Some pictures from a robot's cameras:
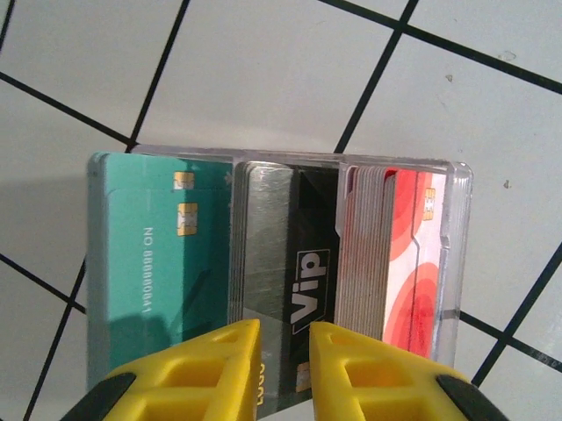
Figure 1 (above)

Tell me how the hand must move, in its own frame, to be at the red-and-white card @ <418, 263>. right: 0.044 m, then up: 0.007 m, then forward: 0.025 m
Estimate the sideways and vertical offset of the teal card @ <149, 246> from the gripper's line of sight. left: 0.041 m, then up: 0.016 m
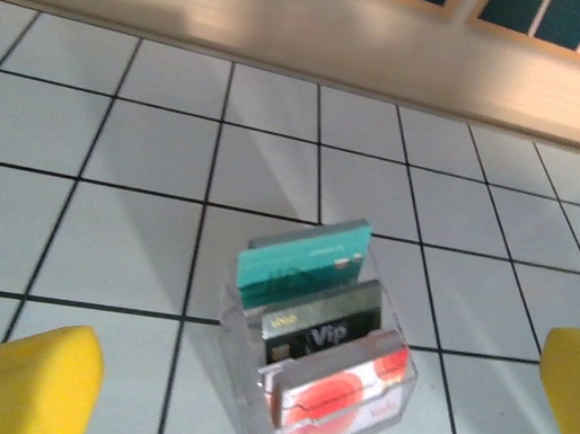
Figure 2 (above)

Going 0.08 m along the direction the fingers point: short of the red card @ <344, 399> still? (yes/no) yes
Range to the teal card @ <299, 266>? 0.288 m
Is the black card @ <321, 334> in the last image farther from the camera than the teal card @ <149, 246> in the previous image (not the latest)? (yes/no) yes
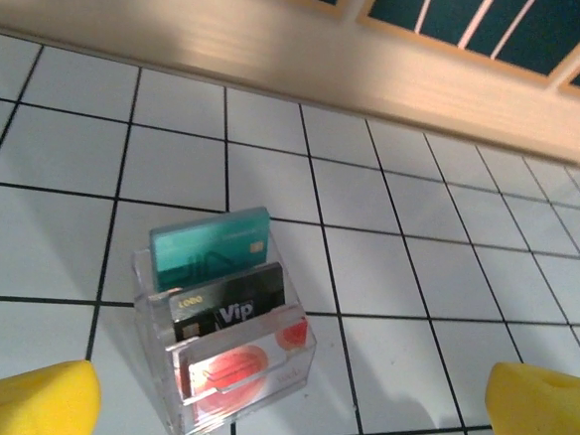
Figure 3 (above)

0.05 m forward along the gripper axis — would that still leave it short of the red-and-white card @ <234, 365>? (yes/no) yes
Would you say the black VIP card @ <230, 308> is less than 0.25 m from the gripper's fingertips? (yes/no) yes
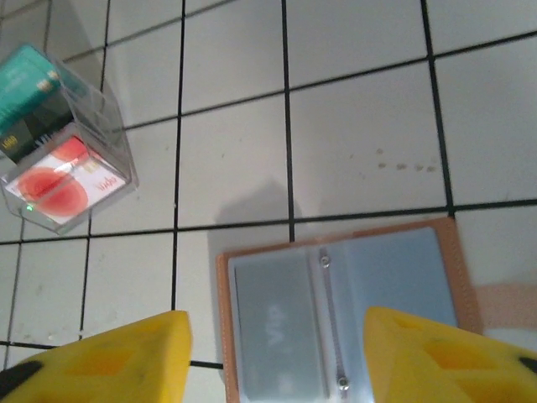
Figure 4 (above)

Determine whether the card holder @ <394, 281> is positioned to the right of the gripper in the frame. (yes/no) yes
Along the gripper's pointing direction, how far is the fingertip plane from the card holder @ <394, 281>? 0.088 m
